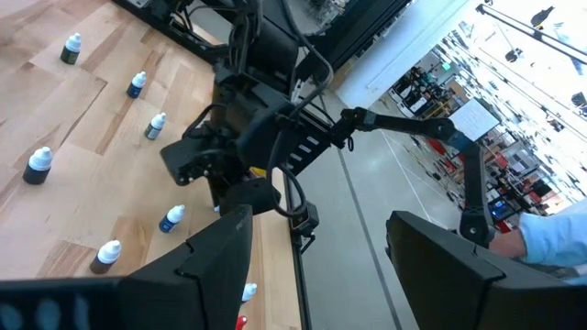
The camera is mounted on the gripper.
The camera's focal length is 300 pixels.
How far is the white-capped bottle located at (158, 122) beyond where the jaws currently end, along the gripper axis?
33.5 centimetres
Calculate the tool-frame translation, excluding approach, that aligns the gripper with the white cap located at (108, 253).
18.8 centimetres to the left and 11.5 centimetres down
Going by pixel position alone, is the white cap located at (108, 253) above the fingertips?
nope
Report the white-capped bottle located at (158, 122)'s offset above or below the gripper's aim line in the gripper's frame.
3.0 centimetres down
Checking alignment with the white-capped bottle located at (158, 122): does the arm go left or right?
left
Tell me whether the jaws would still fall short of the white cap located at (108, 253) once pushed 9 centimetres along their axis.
yep
